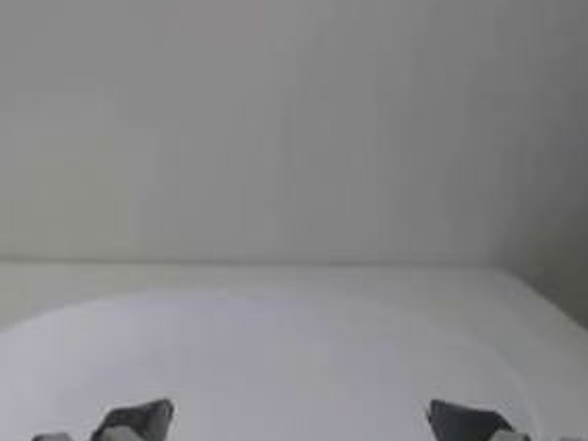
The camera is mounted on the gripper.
**Find the distance between point x=237, y=77 and point x=417, y=321. Measure in inches. Reply in plain English.**
approx 11.9 inches

**Tell me the distance from the camera to point x=545, y=197. Measure in inches. Reply in plain English.**
27.0 inches or so.

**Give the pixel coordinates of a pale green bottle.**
I can't spot any pale green bottle.

**Give me the depth of the plate @ x=224, y=367. Measure in inches. Reply in plain English.**
Its depth is about 16.8 inches.

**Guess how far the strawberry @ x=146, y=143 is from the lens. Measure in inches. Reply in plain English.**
I can't answer that: there isn't a strawberry in the photo.

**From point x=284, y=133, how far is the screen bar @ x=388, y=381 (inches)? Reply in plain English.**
I'd need a view that shows the screen bar, and this one doesn't.

